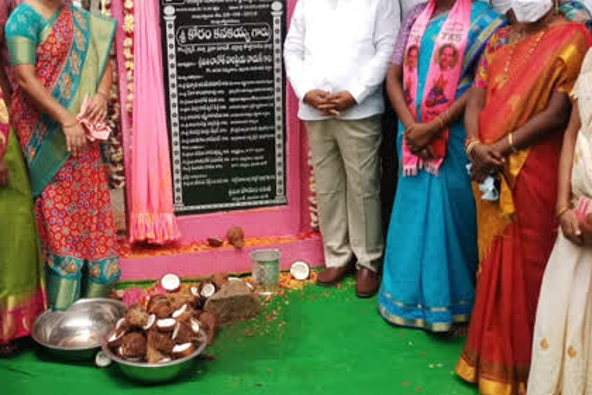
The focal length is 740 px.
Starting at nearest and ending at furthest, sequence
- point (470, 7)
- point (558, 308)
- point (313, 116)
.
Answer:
1. point (558, 308)
2. point (470, 7)
3. point (313, 116)

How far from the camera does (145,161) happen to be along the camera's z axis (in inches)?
183

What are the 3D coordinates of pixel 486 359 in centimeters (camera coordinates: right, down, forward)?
(84, 72, 346)

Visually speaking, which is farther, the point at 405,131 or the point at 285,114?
the point at 285,114

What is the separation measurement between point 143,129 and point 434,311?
2075 millimetres

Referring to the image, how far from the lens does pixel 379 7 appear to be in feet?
14.3

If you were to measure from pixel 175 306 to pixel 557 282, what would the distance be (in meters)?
1.86

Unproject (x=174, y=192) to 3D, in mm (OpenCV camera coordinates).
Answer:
(-809, -32, 4839)

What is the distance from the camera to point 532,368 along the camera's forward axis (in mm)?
3105

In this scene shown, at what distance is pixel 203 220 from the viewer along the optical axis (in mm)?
4911

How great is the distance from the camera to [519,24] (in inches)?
130

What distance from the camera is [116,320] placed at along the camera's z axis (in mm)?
3890

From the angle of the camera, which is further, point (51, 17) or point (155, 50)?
point (155, 50)

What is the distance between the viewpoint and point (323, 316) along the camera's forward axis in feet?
14.0

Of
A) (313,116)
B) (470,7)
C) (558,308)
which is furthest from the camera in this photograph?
(313,116)

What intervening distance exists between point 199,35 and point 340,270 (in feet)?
5.71

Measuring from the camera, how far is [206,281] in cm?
447

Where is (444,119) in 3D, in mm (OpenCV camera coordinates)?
(741, -397, 3807)

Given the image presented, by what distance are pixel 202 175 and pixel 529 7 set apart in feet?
8.00

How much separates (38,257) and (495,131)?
244 centimetres

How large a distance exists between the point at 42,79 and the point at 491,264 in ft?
8.10

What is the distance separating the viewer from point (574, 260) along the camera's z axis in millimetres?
2968
